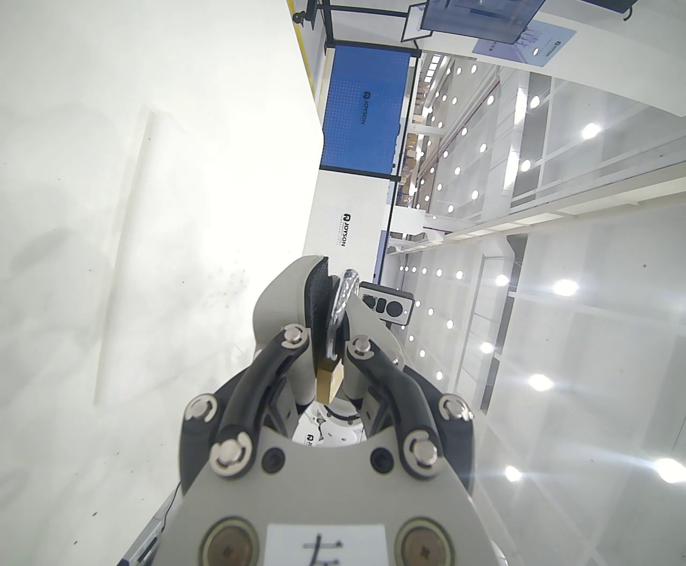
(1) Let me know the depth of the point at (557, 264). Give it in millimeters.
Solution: 3426 mm
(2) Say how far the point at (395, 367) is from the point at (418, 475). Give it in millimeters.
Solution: 32 mm
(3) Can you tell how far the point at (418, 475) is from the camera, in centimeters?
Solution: 5.5 cm
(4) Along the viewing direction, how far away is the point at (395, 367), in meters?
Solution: 0.084 m
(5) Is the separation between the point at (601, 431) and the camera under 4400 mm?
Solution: Yep
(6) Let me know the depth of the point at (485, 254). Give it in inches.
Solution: 188.4 in
